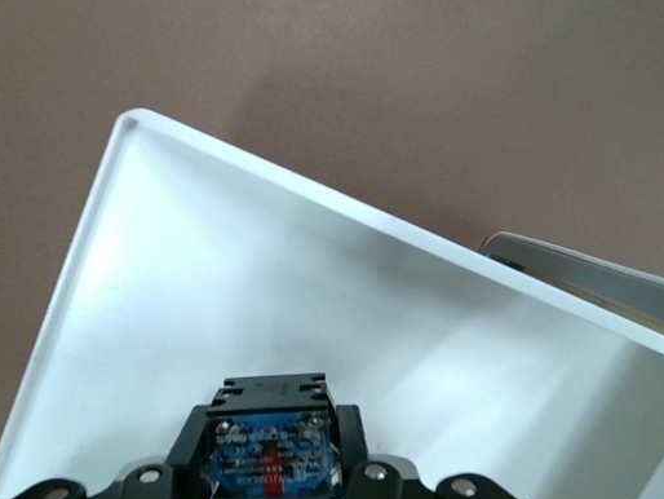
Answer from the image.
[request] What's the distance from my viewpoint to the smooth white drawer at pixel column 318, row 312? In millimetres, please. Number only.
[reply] 208
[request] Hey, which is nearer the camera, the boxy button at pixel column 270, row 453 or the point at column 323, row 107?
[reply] boxy button at pixel column 270, row 453
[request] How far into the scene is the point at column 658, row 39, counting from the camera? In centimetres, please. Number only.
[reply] 26.2
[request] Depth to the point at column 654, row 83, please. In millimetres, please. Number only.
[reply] 266
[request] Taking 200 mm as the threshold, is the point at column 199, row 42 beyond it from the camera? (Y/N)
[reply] Y
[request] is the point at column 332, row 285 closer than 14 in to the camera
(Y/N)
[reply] Y
